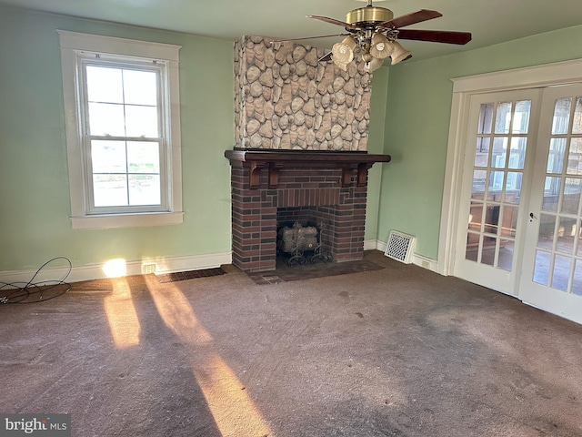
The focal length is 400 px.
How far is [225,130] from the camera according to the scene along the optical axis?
454 cm

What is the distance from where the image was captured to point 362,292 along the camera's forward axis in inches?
160

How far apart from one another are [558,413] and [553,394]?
7.8 inches

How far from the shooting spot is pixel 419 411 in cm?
226

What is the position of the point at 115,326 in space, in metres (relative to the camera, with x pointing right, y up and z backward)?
(-1.38, -0.85, -3.18)

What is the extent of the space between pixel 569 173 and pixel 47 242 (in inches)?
191

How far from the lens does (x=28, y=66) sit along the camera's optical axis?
11.9 ft

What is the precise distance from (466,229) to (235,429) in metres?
3.48

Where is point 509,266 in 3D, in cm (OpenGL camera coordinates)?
(223, -49, -411)

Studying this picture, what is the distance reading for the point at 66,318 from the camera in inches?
129

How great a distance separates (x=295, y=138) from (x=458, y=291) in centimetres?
240

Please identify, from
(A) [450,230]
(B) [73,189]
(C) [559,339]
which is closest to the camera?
(C) [559,339]

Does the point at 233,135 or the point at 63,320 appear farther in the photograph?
the point at 233,135

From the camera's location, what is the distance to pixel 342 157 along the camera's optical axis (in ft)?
15.3

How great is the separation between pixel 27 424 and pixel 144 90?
3.17m

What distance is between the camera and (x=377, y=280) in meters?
4.45

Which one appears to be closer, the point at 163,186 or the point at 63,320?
the point at 63,320

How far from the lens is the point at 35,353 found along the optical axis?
8.98 ft

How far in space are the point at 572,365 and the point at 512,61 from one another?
276 cm

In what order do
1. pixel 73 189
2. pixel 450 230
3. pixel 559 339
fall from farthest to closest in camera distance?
1. pixel 450 230
2. pixel 73 189
3. pixel 559 339

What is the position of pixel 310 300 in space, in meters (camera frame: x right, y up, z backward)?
(0.18, -0.77, -3.80)

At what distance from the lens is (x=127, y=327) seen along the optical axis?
317 cm

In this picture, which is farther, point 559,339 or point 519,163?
point 519,163
